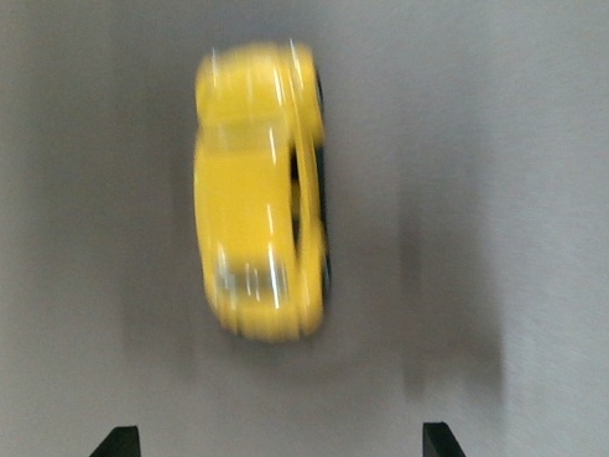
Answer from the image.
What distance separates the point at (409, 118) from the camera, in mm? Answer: About 182 millimeters
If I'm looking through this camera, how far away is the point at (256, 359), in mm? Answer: About 191 millimeters
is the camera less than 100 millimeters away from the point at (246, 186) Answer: No
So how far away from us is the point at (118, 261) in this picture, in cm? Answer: About 20.5 centimeters
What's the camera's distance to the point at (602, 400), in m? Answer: About 0.164 meters
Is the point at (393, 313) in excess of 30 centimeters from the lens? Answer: No
